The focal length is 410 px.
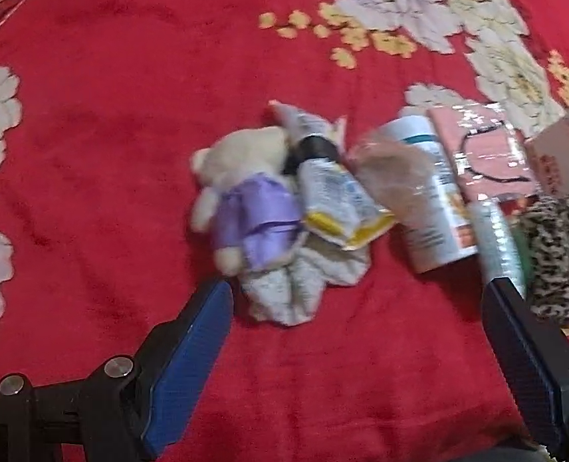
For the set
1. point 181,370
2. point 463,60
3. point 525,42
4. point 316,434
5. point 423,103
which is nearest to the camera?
point 181,370

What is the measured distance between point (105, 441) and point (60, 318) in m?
0.174

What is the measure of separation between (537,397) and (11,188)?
11.07 inches

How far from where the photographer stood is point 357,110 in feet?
1.030

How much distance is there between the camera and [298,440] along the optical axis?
0.214m

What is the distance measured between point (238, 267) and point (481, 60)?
1.136ft

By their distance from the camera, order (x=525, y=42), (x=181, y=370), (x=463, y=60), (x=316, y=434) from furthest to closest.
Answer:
(x=525, y=42) → (x=463, y=60) → (x=316, y=434) → (x=181, y=370)

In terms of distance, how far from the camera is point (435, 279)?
0.276 metres

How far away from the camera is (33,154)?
23.3 cm

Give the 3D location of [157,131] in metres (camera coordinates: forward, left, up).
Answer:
(0.261, 0.087, 0.063)

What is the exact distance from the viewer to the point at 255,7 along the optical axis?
0.323 m

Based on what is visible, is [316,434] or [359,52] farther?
[359,52]

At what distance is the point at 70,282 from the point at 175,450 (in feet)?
0.358

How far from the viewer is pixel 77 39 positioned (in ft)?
0.882

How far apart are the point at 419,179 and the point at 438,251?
0.053 metres

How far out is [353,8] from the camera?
14.14 inches

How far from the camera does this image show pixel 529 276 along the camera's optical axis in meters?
0.270

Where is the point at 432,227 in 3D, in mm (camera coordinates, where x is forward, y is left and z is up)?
(260, -97, 1)

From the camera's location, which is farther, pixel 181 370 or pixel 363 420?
pixel 363 420

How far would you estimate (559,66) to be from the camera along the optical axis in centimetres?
43.0

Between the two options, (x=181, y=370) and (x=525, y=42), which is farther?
(x=525, y=42)

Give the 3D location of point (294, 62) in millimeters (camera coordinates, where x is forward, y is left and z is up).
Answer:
(313, -5, 136)

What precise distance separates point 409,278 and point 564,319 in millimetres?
140
